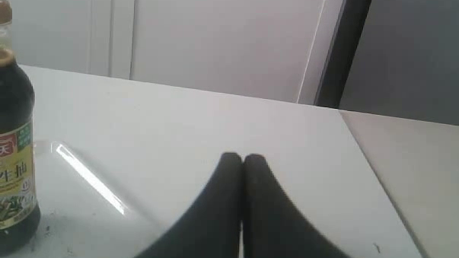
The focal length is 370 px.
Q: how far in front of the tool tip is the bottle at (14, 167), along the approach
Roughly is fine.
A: 17 centimeters
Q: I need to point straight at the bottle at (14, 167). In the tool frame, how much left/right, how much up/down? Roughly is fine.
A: Left: 19 centimeters; down: 11 centimeters
